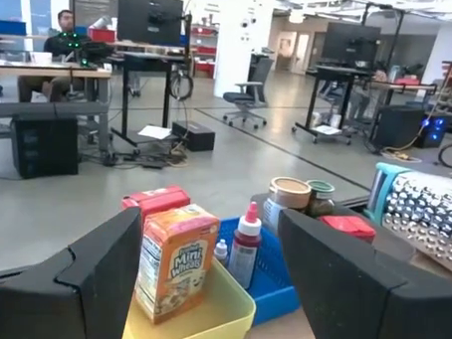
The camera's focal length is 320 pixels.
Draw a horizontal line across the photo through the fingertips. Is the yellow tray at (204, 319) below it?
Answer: Yep
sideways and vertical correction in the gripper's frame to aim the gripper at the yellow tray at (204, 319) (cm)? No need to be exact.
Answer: 2 centimeters right; 24 centimeters down
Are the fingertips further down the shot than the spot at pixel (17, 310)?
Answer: Nope
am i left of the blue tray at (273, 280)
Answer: Yep
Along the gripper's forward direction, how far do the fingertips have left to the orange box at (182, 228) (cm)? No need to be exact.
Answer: 19 centimeters
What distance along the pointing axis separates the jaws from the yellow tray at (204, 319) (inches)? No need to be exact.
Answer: 8 inches
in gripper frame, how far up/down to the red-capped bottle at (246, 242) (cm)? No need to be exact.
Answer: 17 centimeters down
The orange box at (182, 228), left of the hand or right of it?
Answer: Left
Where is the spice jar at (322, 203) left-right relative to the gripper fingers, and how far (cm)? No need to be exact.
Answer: 20 centimeters right
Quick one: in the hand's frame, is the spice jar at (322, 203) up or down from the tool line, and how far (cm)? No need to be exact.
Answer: 16 centimeters down
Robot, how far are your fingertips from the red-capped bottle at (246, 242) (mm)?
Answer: 307 millimeters
